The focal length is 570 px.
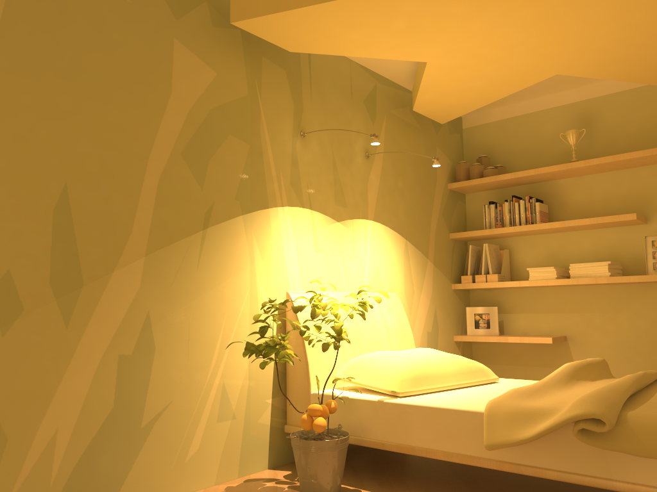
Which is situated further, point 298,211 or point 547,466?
point 298,211

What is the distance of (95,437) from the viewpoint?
2193 mm

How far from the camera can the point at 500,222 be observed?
4.30 metres

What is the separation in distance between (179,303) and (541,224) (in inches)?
105

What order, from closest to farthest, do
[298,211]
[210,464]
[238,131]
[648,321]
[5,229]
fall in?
[5,229] → [210,464] → [238,131] → [298,211] → [648,321]

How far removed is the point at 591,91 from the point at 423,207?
1488mm

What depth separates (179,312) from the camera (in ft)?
8.30

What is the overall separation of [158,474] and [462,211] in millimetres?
3198

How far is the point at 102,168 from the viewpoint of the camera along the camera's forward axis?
2309 mm

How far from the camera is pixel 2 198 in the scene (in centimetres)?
201

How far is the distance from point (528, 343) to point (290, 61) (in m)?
2.72

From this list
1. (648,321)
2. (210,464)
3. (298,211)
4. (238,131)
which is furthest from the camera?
(648,321)

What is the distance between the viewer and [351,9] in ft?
8.53

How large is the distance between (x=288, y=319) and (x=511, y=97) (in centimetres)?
300

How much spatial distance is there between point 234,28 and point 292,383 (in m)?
1.85

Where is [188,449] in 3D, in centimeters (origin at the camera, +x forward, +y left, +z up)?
(251, 61, -90)

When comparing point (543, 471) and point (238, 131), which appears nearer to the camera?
point (543, 471)

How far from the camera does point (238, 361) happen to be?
2.76 meters

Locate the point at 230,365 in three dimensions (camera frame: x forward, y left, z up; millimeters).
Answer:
(2721, 468, -572)

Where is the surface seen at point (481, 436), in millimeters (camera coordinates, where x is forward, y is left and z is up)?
(2225, -598, -746)

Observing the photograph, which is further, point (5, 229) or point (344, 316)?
point (344, 316)

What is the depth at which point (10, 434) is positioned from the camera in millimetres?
1967

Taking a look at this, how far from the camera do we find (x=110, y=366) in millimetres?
2264
